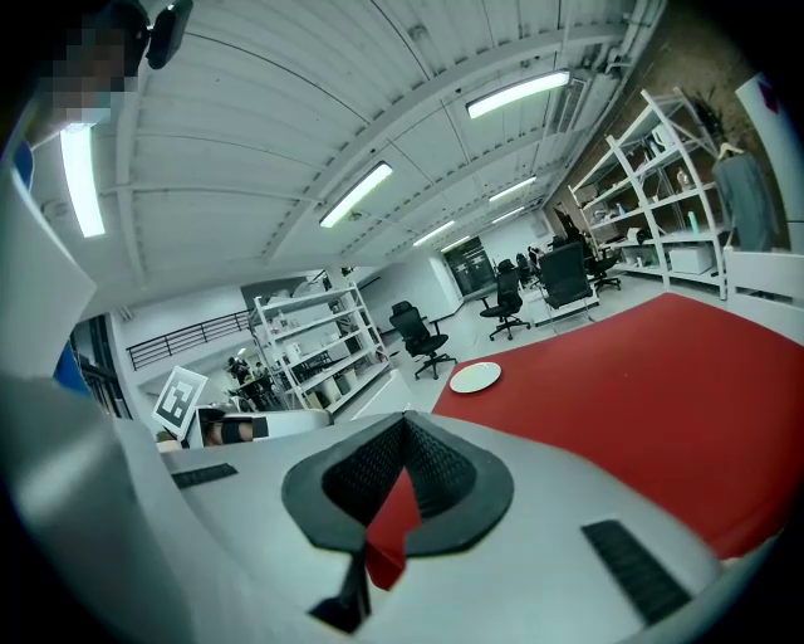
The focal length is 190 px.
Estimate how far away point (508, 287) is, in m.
2.608
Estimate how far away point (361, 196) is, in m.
1.962
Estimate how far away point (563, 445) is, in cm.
20.5
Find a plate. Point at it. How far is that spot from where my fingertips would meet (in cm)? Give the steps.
Where the fingertips would meet: at (391, 411), depth: about 10.7 cm
Plate: at (476, 376), depth: about 50.9 cm
Ahead = object depth - fingertip depth = 50.9 - 10.7 = 40.2 cm
Right of the fingertips: about 21.6 cm
Down from the fingertips: about 10.2 cm
Total distance = sqrt(ahead^2 + right^2 + down^2) = sqrt(40.2^2 + 21.6^2 + 10.2^2) = 46.8 cm
